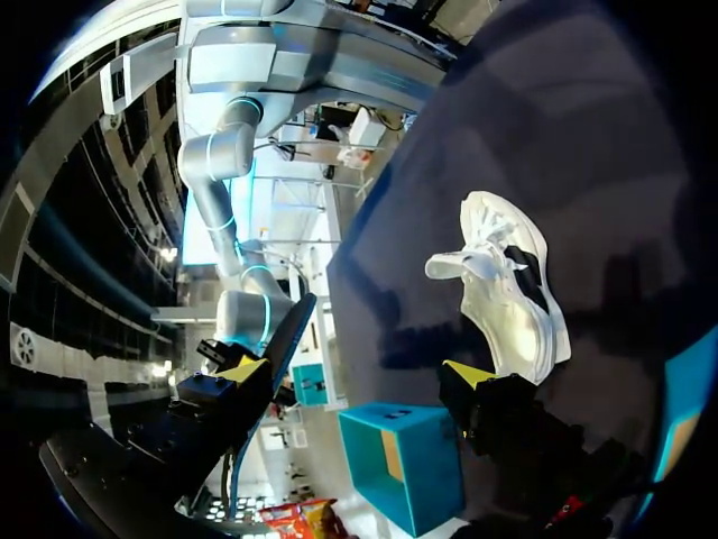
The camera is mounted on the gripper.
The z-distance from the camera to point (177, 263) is 5.585 meters.
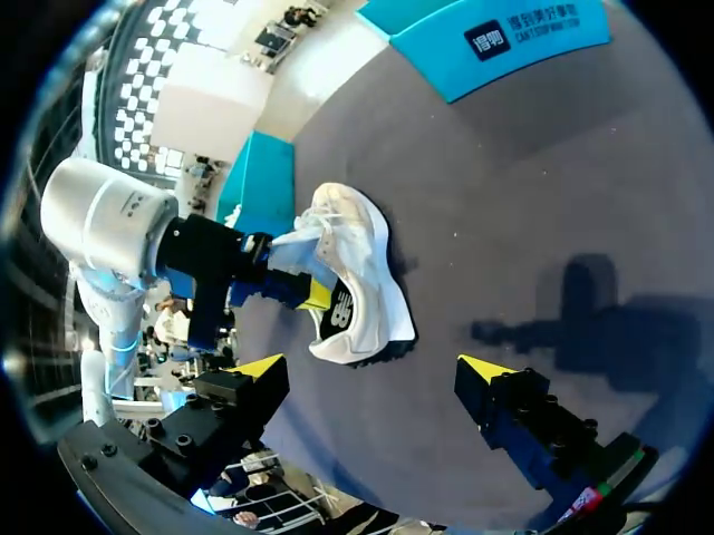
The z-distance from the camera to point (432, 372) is 0.266 meters.
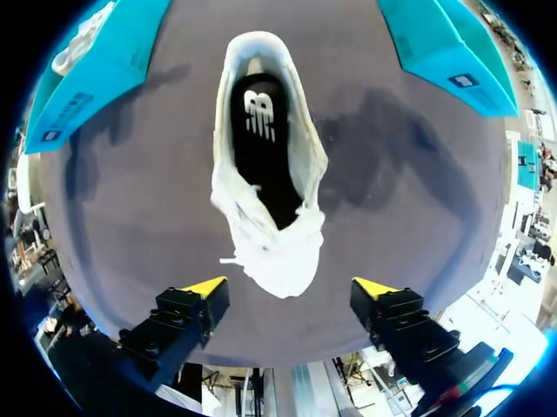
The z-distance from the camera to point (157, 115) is 0.178 meters.
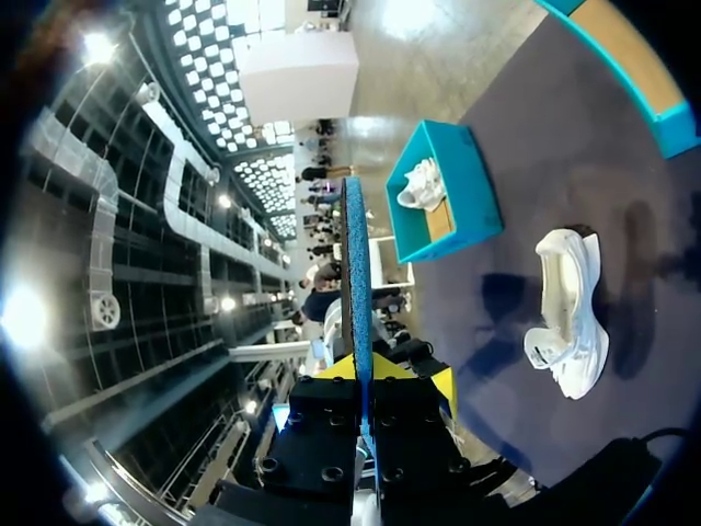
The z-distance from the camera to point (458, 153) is 0.462 meters.
